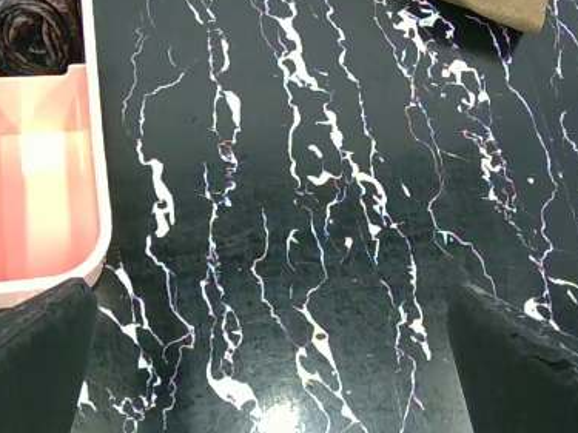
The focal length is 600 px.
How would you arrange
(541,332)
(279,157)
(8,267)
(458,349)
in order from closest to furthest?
1. (541,332)
2. (458,349)
3. (8,267)
4. (279,157)

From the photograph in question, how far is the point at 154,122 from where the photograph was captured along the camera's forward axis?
399mm

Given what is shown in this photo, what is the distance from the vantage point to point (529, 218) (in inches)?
17.29

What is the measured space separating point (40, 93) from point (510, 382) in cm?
30.2

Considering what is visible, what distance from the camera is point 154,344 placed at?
0.354 m

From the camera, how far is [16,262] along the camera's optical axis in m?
0.347

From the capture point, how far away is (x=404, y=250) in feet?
1.342

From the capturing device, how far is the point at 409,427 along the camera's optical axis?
37.1 centimetres

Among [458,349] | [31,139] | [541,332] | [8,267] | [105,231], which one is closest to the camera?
[541,332]

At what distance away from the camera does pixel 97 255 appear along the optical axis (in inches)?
11.02

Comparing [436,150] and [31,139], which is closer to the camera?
[31,139]

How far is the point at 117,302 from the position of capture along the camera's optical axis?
1.171ft

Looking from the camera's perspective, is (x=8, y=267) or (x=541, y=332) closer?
(x=541, y=332)

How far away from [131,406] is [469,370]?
25.4 centimetres

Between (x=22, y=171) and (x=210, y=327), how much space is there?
149mm

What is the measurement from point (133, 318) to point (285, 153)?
149mm

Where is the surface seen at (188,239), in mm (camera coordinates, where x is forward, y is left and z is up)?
(379, 63, -15)

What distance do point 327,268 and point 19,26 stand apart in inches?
9.20

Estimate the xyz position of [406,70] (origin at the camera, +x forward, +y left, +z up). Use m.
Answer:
(0.457, -0.089, 0.111)

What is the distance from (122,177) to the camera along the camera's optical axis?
382 mm

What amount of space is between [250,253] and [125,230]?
0.079 meters

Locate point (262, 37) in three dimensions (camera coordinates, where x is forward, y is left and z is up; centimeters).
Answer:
(43.8, 1.9, 13.0)

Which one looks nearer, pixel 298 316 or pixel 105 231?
pixel 105 231
